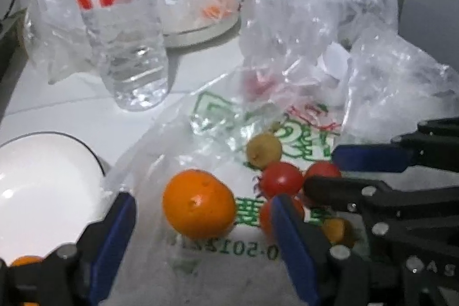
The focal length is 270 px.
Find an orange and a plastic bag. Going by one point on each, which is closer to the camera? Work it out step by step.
Orange: pixel (199, 205), depth ≈ 14.2 cm
Plastic bag: pixel (397, 86), depth ≈ 19.1 cm
Compare the depths: 14.2 < 19.1
Answer: orange
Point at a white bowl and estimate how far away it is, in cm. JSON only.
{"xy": [32, 195], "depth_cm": 19.3}
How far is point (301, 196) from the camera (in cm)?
16.9
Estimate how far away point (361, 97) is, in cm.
19.8
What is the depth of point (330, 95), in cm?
19.6
